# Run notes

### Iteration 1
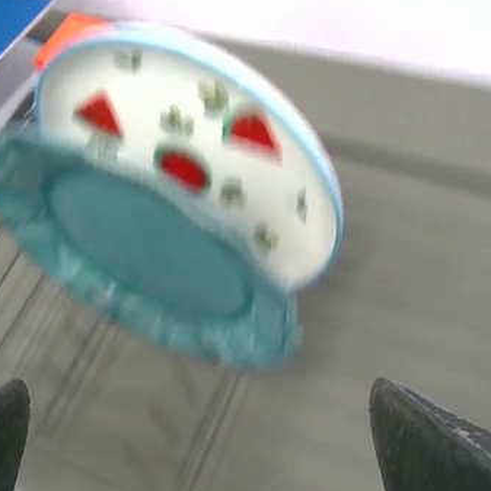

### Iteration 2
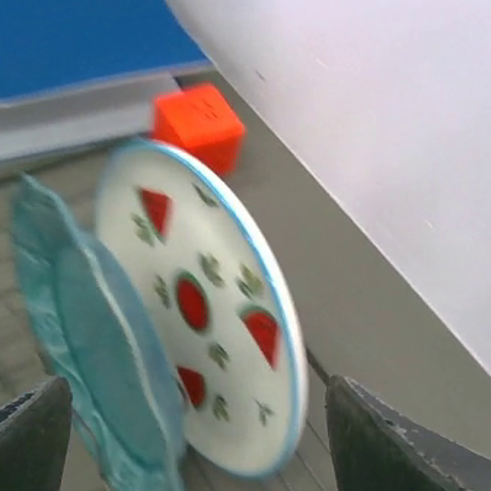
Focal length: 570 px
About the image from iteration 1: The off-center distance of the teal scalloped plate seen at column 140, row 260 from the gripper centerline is 39 millimetres to the left.
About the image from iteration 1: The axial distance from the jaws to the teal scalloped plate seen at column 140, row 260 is 167 millimetres.
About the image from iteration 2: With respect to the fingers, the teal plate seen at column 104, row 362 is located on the left.
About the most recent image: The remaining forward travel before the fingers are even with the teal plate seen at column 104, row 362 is 108 millimetres.
